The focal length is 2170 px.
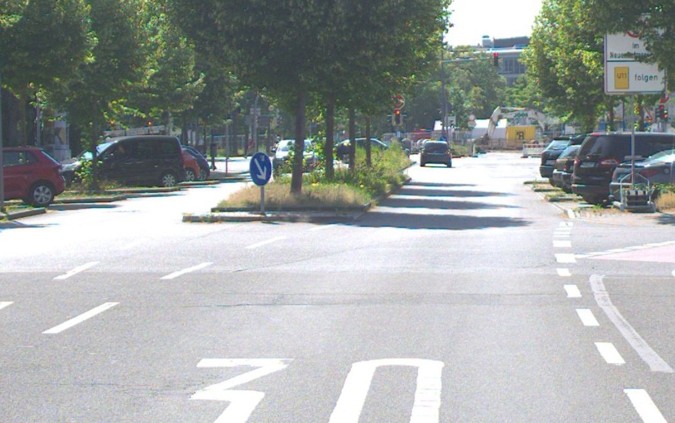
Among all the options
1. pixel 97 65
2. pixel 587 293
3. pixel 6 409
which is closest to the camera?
pixel 6 409

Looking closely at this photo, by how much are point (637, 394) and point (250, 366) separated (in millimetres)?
2816

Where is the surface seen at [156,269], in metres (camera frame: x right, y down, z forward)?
(-2.00, 0.63, 24.15)

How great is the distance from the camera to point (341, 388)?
42.6 feet

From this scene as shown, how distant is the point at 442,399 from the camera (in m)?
12.6

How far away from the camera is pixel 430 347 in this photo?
1544cm

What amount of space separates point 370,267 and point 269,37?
1905 centimetres

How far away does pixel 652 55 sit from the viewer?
4316 centimetres

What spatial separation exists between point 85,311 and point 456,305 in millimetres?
3290

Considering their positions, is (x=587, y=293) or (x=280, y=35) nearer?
(x=587, y=293)

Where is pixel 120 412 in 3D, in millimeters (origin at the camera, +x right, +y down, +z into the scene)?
(-1187, 1090, 11967)

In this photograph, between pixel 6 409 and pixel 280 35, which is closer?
pixel 6 409

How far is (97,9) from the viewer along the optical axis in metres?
55.5

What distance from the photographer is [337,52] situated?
4282cm

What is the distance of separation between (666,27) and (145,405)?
32057mm

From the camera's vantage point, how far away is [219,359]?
14.7m

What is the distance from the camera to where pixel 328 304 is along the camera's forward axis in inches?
770

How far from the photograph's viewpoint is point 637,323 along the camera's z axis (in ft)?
57.9

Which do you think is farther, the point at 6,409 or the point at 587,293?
the point at 587,293

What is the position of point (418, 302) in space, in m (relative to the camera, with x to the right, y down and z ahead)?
(0.74, 0.81, 19.63)

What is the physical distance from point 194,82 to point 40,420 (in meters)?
66.2

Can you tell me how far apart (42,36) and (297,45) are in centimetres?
1347

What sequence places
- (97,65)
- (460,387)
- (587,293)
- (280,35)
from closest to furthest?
(460,387)
(587,293)
(280,35)
(97,65)
